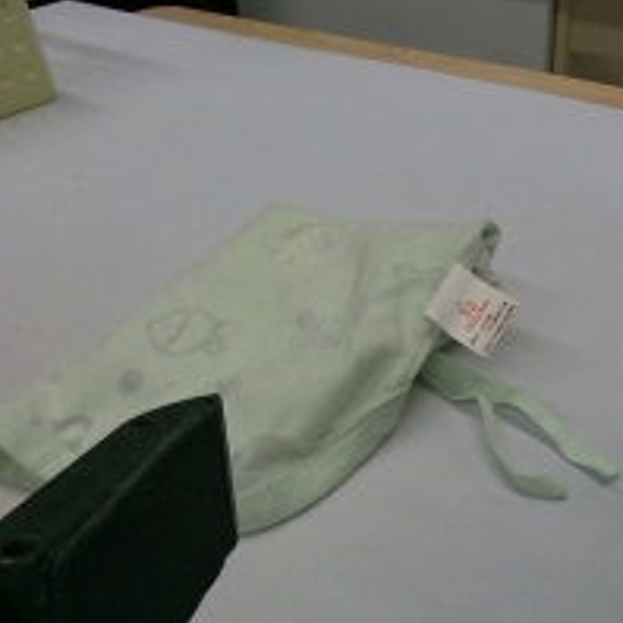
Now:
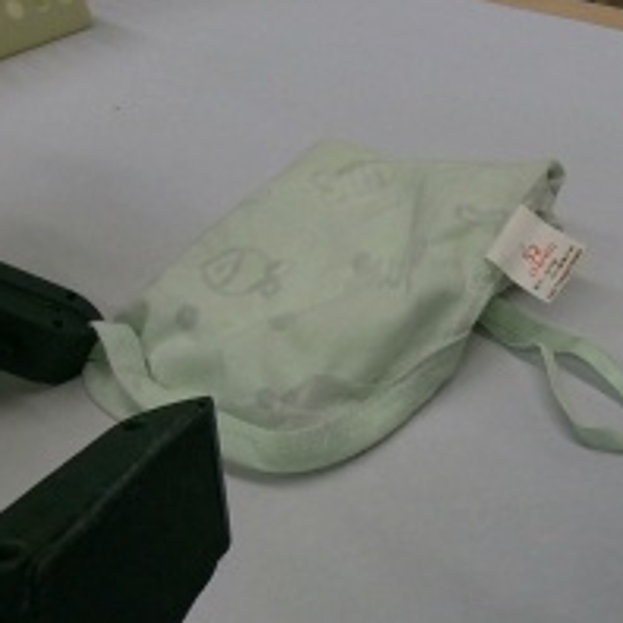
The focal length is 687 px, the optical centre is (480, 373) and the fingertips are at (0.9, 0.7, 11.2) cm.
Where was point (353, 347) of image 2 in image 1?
[297, 405]
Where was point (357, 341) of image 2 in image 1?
[300, 399]
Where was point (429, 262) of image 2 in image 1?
[369, 319]
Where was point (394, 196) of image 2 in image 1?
[339, 257]
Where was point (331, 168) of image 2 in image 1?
[280, 231]
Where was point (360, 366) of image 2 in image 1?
[303, 424]
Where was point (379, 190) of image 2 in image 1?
[325, 251]
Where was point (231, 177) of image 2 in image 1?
[184, 241]
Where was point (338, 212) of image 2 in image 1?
[284, 272]
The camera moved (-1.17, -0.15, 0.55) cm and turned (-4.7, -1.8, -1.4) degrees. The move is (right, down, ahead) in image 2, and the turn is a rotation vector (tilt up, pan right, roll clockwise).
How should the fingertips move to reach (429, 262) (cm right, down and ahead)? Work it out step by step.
In image 1: (369, 319)
Lens distortion: small
Without the rotation = (369, 319) rotated by (4.7, 1.8, 1.4) degrees = (392, 260)
Disparity in x = 392 - 429 = -37 px
Pixels from centre = 392 - 480 = -88 px
Depth = (focal length * move right - pixels from centre * move ahead) / disparity = (687 * (-1.17) - (-88) * 0.55) / (-37) = (-803.79 - (-48.4)) / (-37) = -755.39 / (-37) = 20.4 cm
Right of the camera = (x - centre x) * depth / focal length = (429 - 480) * 20.4 / 687 = -1.5 cm
Down from the camera = (y - centre y) * depth / focal length = (262 - 373) * 20.4 / 687 = -3.3 cm
Offset = (right, down, depth) - fingertips = (-1.5, -3.3, 20.4) - (0.9, 0.7, 11.2) = (-2.4, -4.0, 9.2) cm
Between the fingers? no
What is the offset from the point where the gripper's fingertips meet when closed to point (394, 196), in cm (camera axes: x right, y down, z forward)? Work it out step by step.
In image 1: (339, 257)
Lens distortion: small
Without the rotation = (339, 257) rotated by (4.7, 1.8, 1.4) degrees = (363, 196)
Disparity in x = 363 - 394 = -31 px
Pixels from centre = 363 - 480 = -117 px
Depth = (focal length * move right - pixels from centre * move ahead) / disparity = (687 * (-1.17) - (-117) * 0.55) / (-31) = (-803.79 - (-64.35)) / (-31) = -739.44 / (-31) = 23.9 cm
Right of the camera = (x - centre x) * depth / focal length = (394 - 480) * 23.9 / 687 = -3.0 cm
Down from the camera = (y - centre y) * depth / focal length = (196 - 373) * 23.9 / 687 = -6.2 cm
Offset = (right, down, depth) - fingertips = (-3.0, -6.2, 23.9) - (0.9, 0.7, 11.2) = (-3.9, -6.9, 12.7) cm
Between the fingers? no
